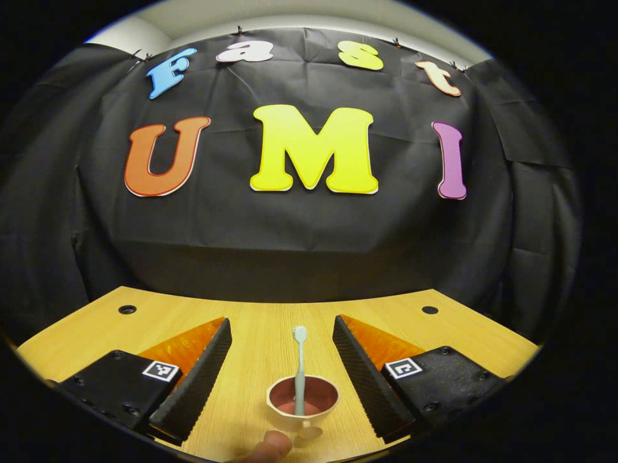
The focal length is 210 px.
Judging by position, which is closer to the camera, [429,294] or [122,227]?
[122,227]

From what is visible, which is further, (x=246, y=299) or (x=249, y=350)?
(x=246, y=299)

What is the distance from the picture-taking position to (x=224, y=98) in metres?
0.431

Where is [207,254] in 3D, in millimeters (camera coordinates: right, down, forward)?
(-249, 65, 461)

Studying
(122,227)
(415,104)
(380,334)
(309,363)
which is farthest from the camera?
(415,104)

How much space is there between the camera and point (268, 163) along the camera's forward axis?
1.516 feet

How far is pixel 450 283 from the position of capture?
0.595 metres

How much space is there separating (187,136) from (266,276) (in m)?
0.477

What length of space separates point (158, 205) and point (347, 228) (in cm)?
50.1

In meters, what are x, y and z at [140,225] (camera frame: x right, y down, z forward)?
(-0.449, -0.023, 0.418)

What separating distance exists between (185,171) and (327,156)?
0.362m

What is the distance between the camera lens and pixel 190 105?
1.363ft

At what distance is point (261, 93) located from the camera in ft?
1.442

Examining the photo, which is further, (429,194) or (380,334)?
(429,194)

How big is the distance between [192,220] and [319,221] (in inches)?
12.43

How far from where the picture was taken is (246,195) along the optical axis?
0.465 metres

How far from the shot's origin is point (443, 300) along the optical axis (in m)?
0.506

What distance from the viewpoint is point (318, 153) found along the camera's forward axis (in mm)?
480

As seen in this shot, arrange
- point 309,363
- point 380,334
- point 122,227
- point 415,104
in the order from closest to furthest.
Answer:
point 380,334, point 309,363, point 122,227, point 415,104

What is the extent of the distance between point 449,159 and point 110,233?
1081 millimetres

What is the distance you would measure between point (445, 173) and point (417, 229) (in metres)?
0.234

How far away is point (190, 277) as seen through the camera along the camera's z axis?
463mm

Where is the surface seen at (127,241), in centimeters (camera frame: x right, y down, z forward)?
(-50.5, 2.7, 41.2)
